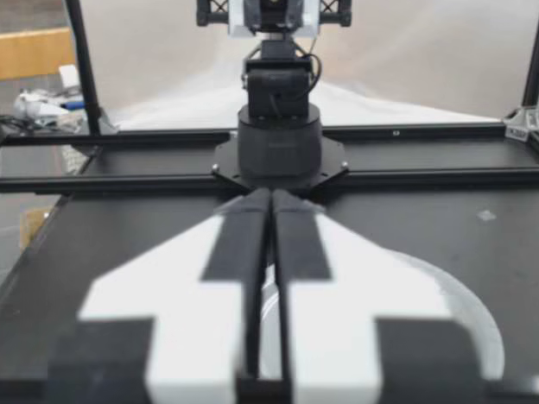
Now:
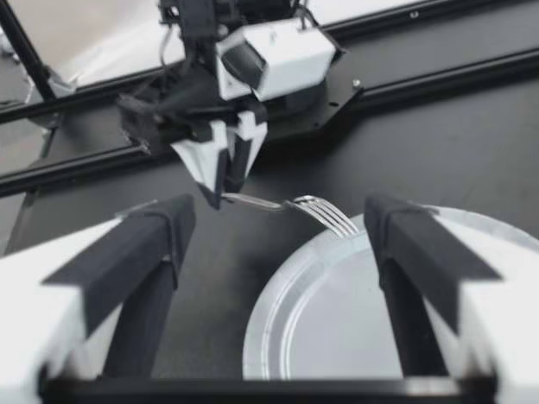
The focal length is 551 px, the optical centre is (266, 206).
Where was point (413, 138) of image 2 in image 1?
[380, 210]
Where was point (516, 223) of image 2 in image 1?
[446, 272]
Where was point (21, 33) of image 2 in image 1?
[90, 77]
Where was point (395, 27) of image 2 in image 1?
[379, 139]
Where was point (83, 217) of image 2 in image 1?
[108, 218]
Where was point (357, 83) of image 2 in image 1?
[344, 164]
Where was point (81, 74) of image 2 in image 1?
[124, 122]
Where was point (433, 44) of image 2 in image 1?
[406, 154]
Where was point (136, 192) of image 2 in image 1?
[156, 209]
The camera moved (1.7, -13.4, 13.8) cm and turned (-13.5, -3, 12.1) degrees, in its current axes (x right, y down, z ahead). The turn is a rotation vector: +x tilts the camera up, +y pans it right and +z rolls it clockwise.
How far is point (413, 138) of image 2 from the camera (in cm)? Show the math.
Same point in image 1: (380, 210)
Lens distortion: small
Without the rotation = (380, 210) rotated by (13.5, 3, -12.1) degrees = (399, 49)
Disparity in y = 49 − 138 = -89 px
Pixels from centre = 49 − 206 = -157 px
Depth = (focal length × move down − pixels from centre × move ahead) / disparity = (551 × (-13.4) − (-157) × 13.8) / (-89) = (-7383.4 − (-2166.6)) / (-89) = -5216.8 / (-89) = 58.6 cm
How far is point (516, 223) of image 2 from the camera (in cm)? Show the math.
Same point in image 1: (446, 272)
Lens distortion: small
Without the rotation = (446, 272) rotated by (13.5, 3, -12.1) degrees = (476, 99)
Disparity in y = 99 − 223 = -124 px
Pixels from centre = 99 − 206 = -107 px
Depth = (focal length × move down − pixels from centre × move ahead) / disparity = (551 × (-13.4) − (-107) × 13.8) / (-124) = (-7383.4 − (-1476.6)) / (-124) = -5906.8 / (-124) = 47.6 cm
